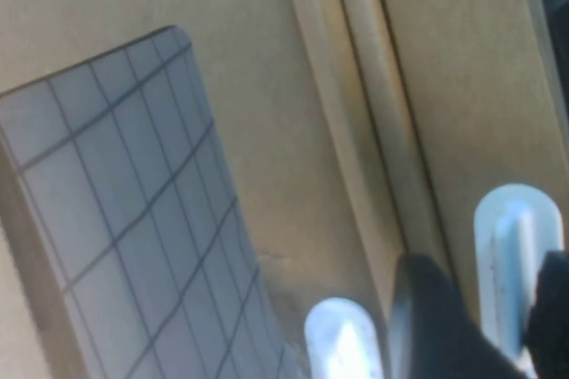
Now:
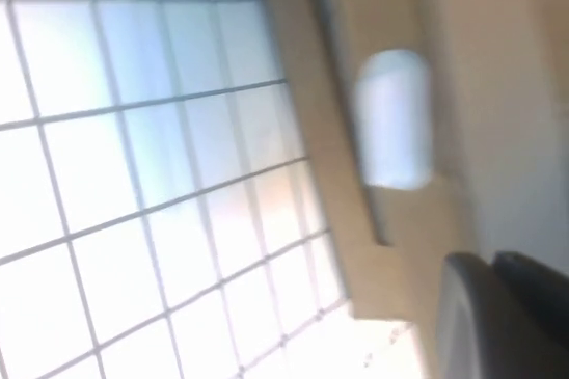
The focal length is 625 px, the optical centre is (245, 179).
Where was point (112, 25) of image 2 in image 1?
out of view
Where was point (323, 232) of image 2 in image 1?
out of view
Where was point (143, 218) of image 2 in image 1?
out of view
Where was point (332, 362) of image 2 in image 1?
out of view
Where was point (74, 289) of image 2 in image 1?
out of view
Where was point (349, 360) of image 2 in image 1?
out of view
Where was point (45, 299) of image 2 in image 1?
out of view
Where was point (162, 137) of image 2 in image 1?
out of view
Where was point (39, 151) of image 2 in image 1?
out of view
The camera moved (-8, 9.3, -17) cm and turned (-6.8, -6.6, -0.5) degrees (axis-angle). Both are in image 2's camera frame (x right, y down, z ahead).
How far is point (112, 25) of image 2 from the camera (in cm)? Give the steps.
Match in image 1: out of view, so can't triangulate
Estimated depth ≈ 30.2 cm
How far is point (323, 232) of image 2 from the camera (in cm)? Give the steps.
Match in image 1: out of view, so can't triangulate
Estimated depth ≈ 41.6 cm
